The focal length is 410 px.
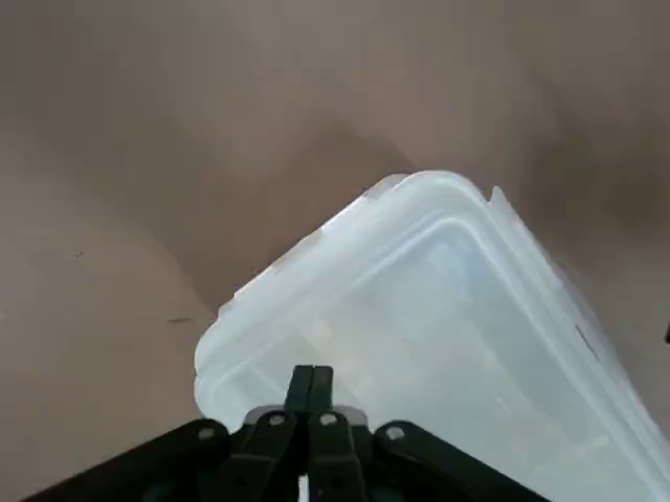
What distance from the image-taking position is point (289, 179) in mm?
274

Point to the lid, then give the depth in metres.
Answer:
(419,344), 0.230 metres

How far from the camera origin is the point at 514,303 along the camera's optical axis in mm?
197

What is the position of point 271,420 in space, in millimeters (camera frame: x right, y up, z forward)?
(-17, -44, 109)

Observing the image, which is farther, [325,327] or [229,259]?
[229,259]

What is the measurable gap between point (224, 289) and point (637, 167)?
11.59 inches

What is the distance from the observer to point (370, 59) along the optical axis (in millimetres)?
253

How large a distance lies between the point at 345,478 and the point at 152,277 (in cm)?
25.8

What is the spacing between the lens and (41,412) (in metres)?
0.329

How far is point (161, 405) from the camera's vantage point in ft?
1.065

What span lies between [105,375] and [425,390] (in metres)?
0.248

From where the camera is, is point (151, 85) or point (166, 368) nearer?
point (151, 85)

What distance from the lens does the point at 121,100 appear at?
0.263 metres

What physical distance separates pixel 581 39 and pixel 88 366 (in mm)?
416

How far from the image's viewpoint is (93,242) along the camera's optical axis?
0.289 meters

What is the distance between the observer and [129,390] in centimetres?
32.2

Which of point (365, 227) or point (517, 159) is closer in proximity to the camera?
point (365, 227)

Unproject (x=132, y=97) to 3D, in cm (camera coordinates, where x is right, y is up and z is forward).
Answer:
(-13.3, 10.4, 26.2)
